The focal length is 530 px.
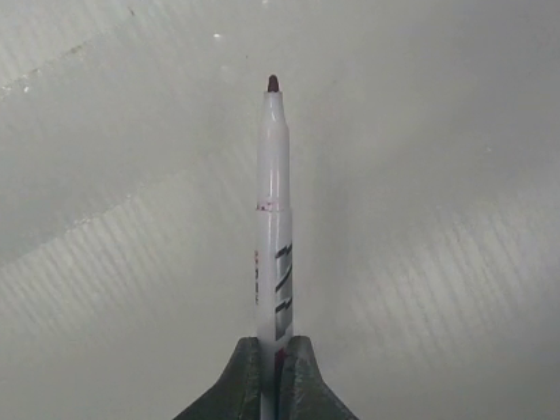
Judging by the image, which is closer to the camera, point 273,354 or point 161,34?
point 273,354

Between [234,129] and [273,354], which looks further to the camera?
[234,129]

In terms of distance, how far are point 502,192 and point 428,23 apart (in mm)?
60

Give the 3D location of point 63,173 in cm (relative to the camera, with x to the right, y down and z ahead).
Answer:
(-6.8, -1.1, 17.2)

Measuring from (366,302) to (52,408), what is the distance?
0.369 ft

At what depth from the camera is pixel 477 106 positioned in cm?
17.4

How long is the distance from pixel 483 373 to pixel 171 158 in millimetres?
130

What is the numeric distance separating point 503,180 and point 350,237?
0.182 ft

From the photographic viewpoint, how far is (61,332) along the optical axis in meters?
0.175

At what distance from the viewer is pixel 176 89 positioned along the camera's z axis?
171 millimetres

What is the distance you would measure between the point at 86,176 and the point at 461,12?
5.13 inches

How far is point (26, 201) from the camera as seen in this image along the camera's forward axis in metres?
0.172

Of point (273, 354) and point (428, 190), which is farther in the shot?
point (428, 190)

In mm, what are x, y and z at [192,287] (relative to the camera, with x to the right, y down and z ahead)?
(-29, 26, 175)

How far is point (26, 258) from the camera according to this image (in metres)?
0.173

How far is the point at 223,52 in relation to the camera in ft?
0.560

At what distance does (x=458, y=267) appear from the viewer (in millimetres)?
177

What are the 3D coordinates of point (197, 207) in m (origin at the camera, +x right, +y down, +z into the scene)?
(-0.026, -0.001, 0.174)

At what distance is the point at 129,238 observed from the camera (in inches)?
6.84

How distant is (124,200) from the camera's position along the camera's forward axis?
0.567 feet
